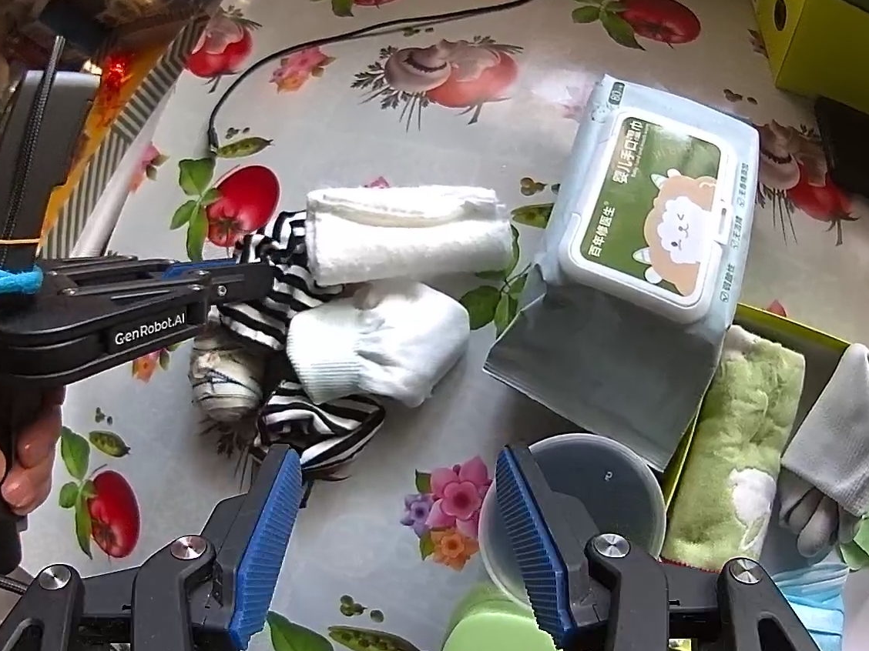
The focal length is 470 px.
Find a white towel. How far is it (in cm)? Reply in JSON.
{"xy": [364, 234], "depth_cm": 22.8}
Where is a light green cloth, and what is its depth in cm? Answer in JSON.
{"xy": [727, 488], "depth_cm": 15.0}
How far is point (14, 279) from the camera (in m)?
0.113
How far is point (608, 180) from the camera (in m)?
0.175
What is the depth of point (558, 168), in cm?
25.3
